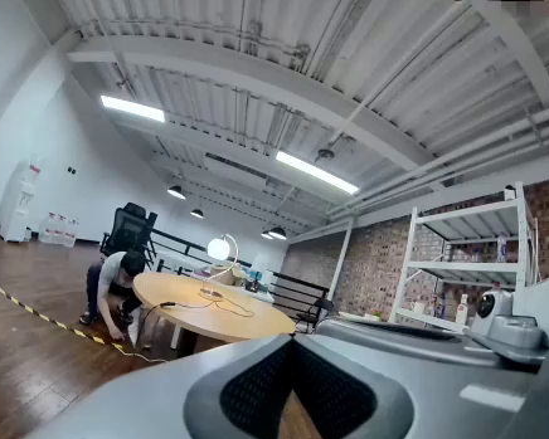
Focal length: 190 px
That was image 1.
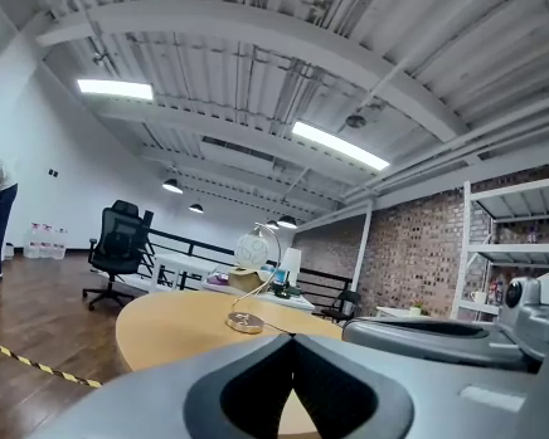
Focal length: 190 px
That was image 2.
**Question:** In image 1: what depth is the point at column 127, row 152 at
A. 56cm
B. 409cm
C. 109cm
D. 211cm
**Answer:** B

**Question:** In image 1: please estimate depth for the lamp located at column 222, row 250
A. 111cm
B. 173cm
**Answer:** A

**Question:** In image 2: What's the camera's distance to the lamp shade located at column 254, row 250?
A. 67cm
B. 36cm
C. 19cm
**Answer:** A

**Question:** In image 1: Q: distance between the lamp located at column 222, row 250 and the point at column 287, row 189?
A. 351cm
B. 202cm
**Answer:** A

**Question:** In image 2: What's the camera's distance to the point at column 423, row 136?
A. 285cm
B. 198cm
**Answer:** B

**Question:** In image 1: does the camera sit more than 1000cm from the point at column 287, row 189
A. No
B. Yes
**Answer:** A

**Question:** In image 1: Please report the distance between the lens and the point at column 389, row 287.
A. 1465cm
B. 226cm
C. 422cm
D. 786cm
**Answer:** B

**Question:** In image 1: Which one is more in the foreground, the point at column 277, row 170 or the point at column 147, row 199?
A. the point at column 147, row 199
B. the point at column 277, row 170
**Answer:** B

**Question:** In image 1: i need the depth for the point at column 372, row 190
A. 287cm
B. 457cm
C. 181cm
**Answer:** A

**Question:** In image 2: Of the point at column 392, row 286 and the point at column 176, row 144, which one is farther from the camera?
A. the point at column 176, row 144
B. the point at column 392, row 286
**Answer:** A

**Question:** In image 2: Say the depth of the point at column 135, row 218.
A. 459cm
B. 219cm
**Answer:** B

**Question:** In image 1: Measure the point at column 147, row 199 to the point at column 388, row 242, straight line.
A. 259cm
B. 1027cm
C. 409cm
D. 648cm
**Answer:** D

